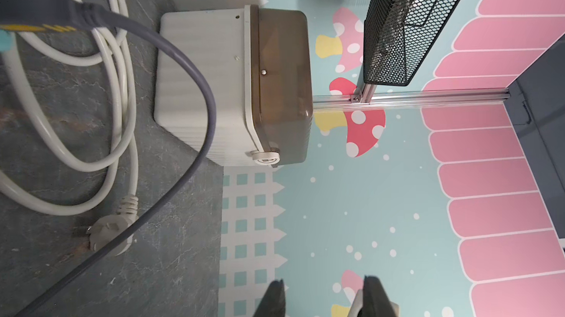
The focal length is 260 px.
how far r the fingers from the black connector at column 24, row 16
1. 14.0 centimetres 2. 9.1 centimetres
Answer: 1.
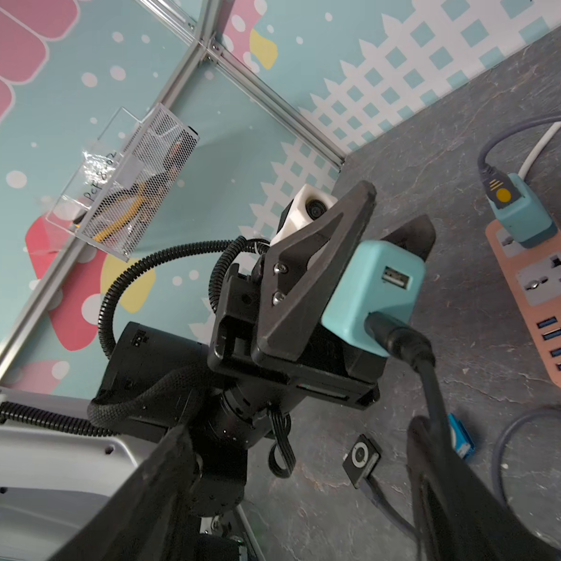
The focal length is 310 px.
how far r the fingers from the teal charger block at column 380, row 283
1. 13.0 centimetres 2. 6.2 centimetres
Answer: 2.
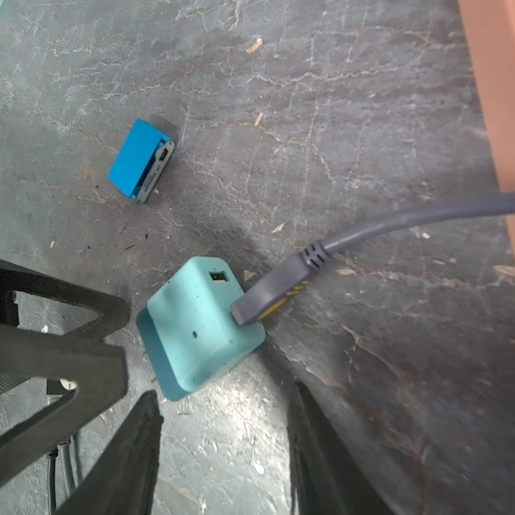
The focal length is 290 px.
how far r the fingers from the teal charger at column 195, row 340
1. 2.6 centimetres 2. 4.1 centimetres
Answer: 1.
